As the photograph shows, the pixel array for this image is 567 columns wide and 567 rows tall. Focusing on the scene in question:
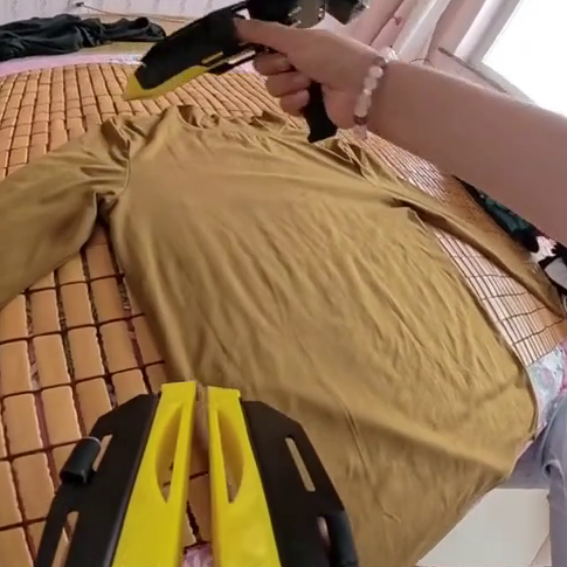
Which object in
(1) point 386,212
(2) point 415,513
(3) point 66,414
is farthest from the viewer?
(1) point 386,212

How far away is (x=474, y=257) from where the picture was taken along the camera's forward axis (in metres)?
0.599

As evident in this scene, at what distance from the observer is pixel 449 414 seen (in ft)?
1.037

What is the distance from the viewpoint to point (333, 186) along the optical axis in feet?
1.680

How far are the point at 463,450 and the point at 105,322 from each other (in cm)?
36.5

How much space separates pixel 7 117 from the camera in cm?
37.9

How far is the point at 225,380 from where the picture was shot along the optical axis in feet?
0.755

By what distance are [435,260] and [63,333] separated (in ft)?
1.646

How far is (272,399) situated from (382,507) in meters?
0.131

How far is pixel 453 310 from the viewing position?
439 millimetres

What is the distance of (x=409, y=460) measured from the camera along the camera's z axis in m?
0.258

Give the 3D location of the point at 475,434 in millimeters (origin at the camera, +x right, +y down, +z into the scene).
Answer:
(225, 149, 318)

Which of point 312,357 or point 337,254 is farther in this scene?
point 337,254

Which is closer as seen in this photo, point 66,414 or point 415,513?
point 66,414

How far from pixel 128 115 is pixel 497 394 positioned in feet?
2.132

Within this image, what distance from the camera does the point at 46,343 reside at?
0.630 ft

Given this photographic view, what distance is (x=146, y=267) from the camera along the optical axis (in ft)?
0.861

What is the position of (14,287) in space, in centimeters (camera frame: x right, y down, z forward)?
(-20.9, -1.1, 20.6)

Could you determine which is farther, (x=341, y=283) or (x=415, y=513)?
(x=341, y=283)

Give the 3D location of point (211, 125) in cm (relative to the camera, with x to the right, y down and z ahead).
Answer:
(-10.1, -25.6, 50.3)

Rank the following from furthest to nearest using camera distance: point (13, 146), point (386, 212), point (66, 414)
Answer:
1. point (386, 212)
2. point (13, 146)
3. point (66, 414)

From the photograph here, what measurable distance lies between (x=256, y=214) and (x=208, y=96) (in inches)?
15.55

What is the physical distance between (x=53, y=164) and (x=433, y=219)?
596 mm
